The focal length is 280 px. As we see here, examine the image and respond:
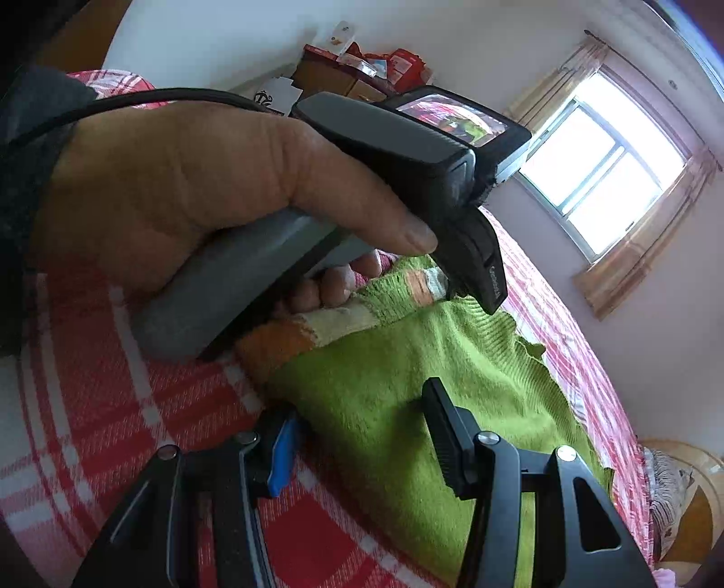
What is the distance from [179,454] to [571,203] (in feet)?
7.472

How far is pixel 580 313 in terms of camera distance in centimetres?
155.9

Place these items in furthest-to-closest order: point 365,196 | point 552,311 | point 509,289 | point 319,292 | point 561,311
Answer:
point 561,311
point 552,311
point 509,289
point 319,292
point 365,196

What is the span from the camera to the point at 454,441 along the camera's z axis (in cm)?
7.7

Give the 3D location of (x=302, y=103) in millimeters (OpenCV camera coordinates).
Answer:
(-22, -73, 76)

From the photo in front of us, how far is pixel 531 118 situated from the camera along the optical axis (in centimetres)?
134.5

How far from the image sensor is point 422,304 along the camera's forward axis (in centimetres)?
17.4

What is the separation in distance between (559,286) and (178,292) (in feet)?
7.033

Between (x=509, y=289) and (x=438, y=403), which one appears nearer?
(x=438, y=403)

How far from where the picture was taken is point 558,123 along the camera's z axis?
4.359 feet

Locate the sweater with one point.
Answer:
(384,385)

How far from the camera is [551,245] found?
161.9cm

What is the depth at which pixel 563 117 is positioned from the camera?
1.279 metres

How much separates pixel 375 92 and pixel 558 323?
1.420m

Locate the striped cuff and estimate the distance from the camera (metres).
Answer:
[316, 326], 0.118 metres

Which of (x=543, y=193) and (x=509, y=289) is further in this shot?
(x=543, y=193)

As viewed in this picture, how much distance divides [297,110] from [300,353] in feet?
0.302

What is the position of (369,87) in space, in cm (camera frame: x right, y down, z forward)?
(3.0, -118.2, 111.4)

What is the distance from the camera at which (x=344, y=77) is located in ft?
3.429
